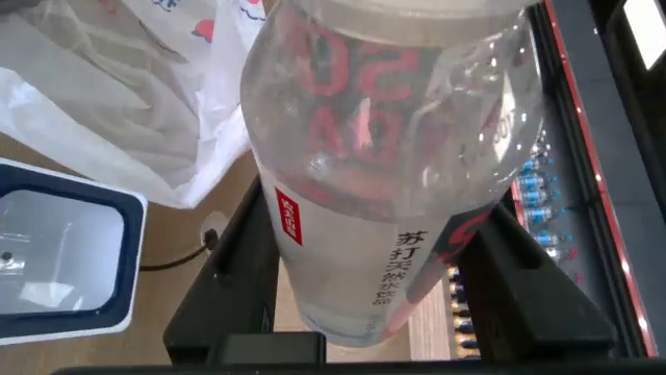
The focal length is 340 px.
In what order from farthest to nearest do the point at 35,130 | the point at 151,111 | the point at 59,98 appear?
1. the point at 151,111
2. the point at 59,98
3. the point at 35,130

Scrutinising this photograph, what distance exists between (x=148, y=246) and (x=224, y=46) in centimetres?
21.1

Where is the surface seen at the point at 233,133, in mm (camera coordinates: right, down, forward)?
(-96, -51, 335)

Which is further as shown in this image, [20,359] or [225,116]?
[225,116]

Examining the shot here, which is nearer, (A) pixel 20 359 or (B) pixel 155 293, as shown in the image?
(A) pixel 20 359

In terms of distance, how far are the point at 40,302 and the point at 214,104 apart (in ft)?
0.749

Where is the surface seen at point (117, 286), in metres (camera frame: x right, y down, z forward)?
(-0.136, 0.065, 0.213)

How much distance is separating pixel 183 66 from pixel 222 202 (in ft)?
0.545

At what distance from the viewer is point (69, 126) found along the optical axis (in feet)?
0.677

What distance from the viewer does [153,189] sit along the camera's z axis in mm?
270

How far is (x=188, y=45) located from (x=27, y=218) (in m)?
0.263

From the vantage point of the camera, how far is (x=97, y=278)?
0.202m

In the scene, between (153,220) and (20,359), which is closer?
(20,359)

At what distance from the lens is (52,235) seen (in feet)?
0.609

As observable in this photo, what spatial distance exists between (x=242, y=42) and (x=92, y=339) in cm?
29.7

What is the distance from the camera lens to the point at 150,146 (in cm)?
32.1

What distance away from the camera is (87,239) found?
0.201m

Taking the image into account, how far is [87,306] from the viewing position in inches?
7.72

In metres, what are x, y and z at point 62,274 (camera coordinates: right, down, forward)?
(-0.148, 0.050, 0.185)

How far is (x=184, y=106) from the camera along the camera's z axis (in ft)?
1.206

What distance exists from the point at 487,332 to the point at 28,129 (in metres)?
0.245

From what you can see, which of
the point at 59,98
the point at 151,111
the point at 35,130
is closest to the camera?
the point at 35,130

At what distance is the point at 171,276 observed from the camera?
1.133 ft
